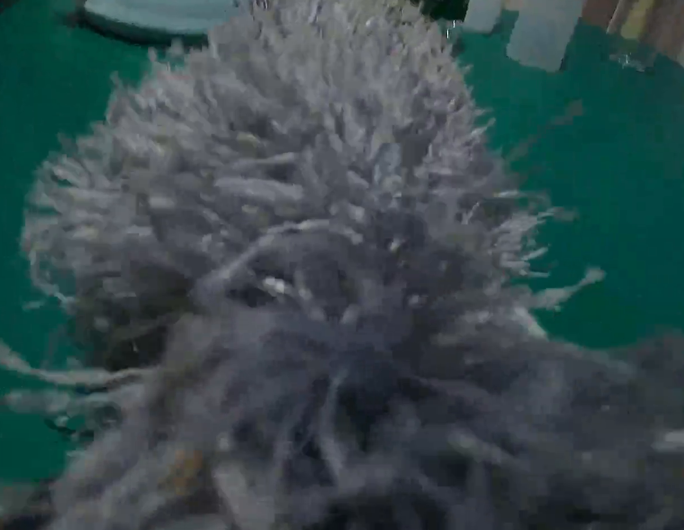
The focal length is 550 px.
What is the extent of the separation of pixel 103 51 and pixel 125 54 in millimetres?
14

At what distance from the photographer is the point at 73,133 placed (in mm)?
242

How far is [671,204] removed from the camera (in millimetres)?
319

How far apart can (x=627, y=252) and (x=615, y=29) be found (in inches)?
16.80

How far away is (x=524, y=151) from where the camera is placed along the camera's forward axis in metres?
0.331

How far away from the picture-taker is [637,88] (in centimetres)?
50.6

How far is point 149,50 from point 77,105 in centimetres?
8.8

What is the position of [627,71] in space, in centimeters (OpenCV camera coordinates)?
(30.3, -20.2, 55.2)

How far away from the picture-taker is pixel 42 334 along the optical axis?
0.504 ft

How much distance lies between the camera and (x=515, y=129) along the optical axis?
357 mm

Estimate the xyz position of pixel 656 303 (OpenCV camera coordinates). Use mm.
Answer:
(138, 18, 235)

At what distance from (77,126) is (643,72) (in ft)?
1.885

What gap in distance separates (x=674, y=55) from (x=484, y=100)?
187.2 centimetres

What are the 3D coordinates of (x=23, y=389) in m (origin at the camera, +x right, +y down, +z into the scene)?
(-0.083, 0.033, 0.138)

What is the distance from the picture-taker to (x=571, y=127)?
0.381 metres

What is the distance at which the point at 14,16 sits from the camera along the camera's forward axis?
1.116 ft

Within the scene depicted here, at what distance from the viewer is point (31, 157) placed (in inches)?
8.63

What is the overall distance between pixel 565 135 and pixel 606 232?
0.117 meters
